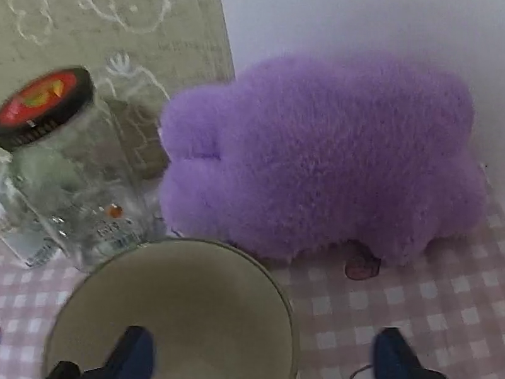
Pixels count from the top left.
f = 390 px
Give me the width of the purple plush toy, please. Measure in centimeters. Leave out the unit. 12
Distance between the bowl near (218, 318) and the purple plush toy near (291, 158) please
Measure in centimeters. Leave out the unit. 10
